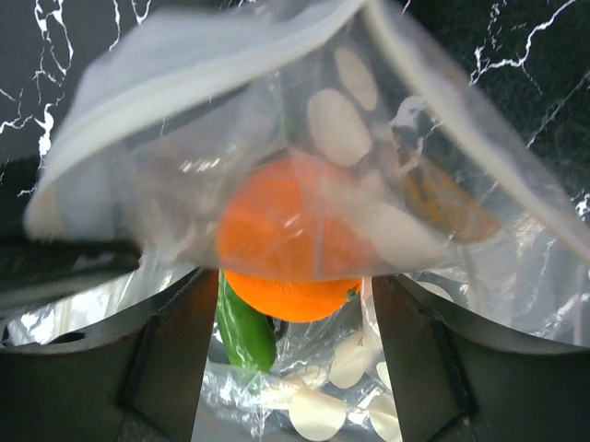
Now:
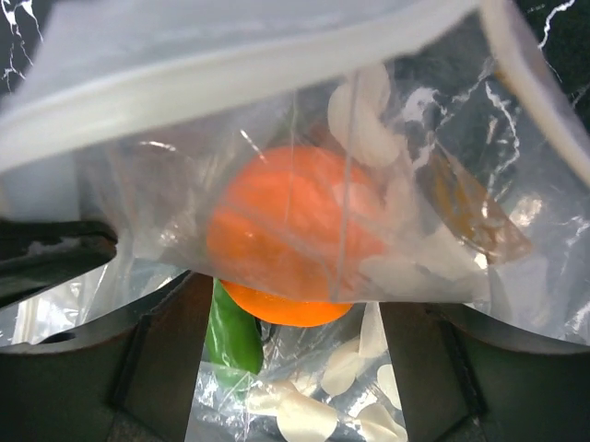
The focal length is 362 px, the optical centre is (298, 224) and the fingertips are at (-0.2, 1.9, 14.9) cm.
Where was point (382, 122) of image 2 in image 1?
[366, 129]
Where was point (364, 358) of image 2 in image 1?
[370, 351]
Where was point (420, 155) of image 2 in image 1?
[411, 157]
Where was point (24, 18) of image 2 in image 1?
[54, 26]
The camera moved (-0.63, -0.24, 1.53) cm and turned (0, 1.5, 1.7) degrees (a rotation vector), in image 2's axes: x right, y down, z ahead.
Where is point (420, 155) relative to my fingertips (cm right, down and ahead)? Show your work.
Match in image 1: (411, 157)
Lens distortion: small
Corrected for the turn = (411, 157) rotated by (0, -1.5, -1.7) degrees = (399, 154)
Parallax in x = 399 - 420 = -21 px
Pixels from centre = 399 - 298 = 101 px
Depth = (focal length · move right - pixels from centre · move ahead) / parallax = (362 · (-0.63) - 101 · 1.53) / (-21) = (-228.06 - 154.53) / (-21) = -382.59 / (-21) = 18.2 cm
Right of the camera = (x - centre x) · depth / focal length = (420 - 298) · 18.2 / 362 = 6.1 cm
Down from the camera = (y - centre y) · depth / focal length = (155 - 224) · 18.2 / 362 = -3.5 cm
Offset = (right, down, depth) - fingertips = (6.1, -3.5, 18.2) - (-0.2, 1.9, 14.9) = (6.3, -5.4, 3.3) cm
Would the fingertips close on that exact spot? no
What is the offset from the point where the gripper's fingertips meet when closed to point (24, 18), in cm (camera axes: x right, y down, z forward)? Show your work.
Match in image 1: (54, 26)
Lens distortion: small
Corrected for the turn = (54, 26) rotated by (0, -1.5, -1.7) degrees = (34, 30)
Parallax in y = 30 - 18 = 12 px
Pixels from centre = 30 - 224 = -194 px
Depth = (focal length · move down - pixels from centre · move ahead) / parallax = (362 · (-0.24) - (-194) · 1.53) / 12 = (-86.88 - (-296.82)) / 12 = 209.94 / 12 = 17.5 cm
Right of the camera ≈ -13.4 cm
Down from the camera ≈ -10.1 cm
Offset = (right, down, depth) - fingertips = (-13.4, -10.1, 17.5) - (-0.2, 1.9, 14.9) = (-13.2, -12.0, 2.6) cm
Would the fingertips close on that exact spot? no
